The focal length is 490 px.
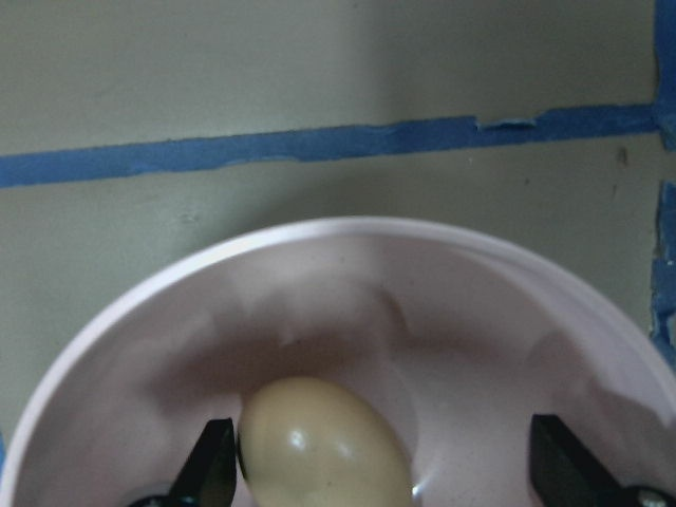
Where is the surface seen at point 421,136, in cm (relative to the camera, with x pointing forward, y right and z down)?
(15.4, 2.5, -3.7)

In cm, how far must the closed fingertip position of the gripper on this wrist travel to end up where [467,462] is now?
3.1

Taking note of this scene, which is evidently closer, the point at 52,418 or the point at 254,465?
the point at 52,418

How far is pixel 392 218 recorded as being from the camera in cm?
15.8

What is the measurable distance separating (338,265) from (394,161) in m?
0.038

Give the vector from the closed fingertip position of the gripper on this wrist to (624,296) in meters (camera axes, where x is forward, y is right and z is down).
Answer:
(0.005, 0.083, -0.044)

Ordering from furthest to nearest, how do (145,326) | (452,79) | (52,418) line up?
(452,79) → (145,326) → (52,418)

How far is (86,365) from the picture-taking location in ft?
0.378

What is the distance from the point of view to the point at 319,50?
148 mm

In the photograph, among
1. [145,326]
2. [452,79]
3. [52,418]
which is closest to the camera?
[52,418]

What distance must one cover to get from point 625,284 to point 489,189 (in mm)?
57

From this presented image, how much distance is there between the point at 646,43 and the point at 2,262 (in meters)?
0.214

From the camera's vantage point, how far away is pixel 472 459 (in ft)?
0.524

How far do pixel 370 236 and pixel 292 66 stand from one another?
5.7 cm

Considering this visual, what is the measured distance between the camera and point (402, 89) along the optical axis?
151 millimetres

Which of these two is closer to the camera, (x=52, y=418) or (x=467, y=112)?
(x=52, y=418)

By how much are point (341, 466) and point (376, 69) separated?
4.57 inches

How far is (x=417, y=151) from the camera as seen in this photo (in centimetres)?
15.4

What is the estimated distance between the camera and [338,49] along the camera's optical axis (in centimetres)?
14.8

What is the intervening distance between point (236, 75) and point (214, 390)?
97 millimetres

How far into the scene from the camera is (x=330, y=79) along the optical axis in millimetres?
150

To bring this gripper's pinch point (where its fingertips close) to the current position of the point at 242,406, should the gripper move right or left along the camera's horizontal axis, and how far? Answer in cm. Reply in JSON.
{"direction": "left", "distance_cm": 4.4}

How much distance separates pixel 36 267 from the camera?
15.8 cm

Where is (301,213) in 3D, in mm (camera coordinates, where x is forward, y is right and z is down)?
(157, -13, -13)

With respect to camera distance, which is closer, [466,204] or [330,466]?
[330,466]

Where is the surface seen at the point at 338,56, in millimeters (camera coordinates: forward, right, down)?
(149, -1, -60)
